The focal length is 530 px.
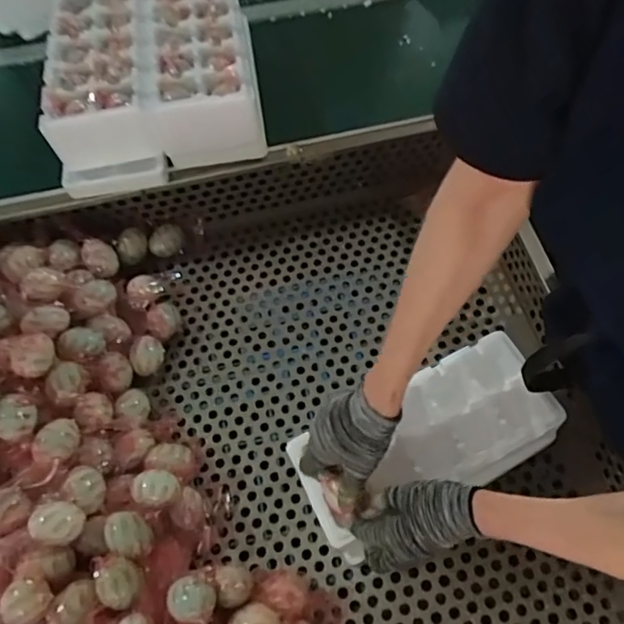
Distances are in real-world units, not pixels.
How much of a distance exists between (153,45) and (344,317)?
463mm

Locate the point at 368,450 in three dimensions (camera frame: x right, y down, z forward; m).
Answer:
(0.055, 0.134, 0.501)

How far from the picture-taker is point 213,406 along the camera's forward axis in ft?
2.478

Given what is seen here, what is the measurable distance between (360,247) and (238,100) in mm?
297

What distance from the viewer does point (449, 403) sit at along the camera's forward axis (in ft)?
2.017

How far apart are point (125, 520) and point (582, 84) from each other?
0.597m

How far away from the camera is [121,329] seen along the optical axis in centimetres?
76.4

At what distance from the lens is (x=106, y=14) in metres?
0.792

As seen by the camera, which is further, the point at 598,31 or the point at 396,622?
the point at 396,622

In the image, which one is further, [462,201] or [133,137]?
[133,137]

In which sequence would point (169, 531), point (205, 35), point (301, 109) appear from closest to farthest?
1. point (169, 531)
2. point (205, 35)
3. point (301, 109)

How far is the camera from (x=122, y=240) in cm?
82.2

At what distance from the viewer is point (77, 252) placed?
782mm

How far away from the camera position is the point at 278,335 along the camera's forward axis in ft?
2.646

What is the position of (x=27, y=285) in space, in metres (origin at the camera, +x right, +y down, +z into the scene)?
(-0.359, -0.033, 0.703)

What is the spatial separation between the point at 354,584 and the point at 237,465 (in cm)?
21.3

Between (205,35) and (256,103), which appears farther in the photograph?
(205,35)

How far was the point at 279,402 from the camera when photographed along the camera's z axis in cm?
75.2

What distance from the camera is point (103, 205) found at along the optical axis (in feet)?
2.604

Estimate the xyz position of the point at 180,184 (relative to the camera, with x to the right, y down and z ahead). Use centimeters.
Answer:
(-18.9, -18.3, 79.3)

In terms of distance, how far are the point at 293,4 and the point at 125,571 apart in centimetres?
90.5

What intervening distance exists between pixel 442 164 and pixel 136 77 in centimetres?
46.8

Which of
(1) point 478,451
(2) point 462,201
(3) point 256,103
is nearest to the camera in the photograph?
(2) point 462,201
